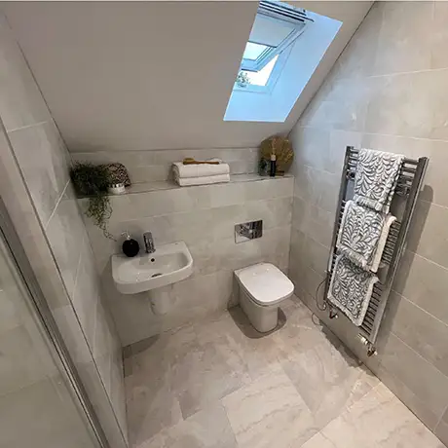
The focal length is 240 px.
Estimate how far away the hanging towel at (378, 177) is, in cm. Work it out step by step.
Edges: (383, 151), (366, 207)
Physical span ≈ 29.5 cm
Apparent span = √((383 - 366)² + (207 - 151)²) = 59 px
Depth = focal length × physical span / apparent span = 240 × 29.5 / 59 = 120.0 cm
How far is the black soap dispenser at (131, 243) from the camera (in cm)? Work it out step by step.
Edges: (127, 231), (127, 257)
Physical span ≈ 16.5 cm
Apparent span = 257 - 231 = 26 px
Depth = focal length × physical span / apparent span = 240 × 16.5 / 26 = 152.3 cm
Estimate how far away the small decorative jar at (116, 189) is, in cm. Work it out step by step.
Edges: (109, 189), (125, 189)
Physical span ≈ 9.9 cm
Apparent span = 125 - 109 = 16 px
Depth = focal length × physical span / apparent span = 240 × 9.9 / 16 = 148.5 cm
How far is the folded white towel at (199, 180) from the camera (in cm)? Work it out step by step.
Edges: (175, 182), (230, 178)
Physical span ≈ 37.6 cm
Apparent span = √((230 - 175)² + (182 - 178)²) = 55 px
Depth = focal length × physical span / apparent span = 240 × 37.6 / 55 = 164.1 cm
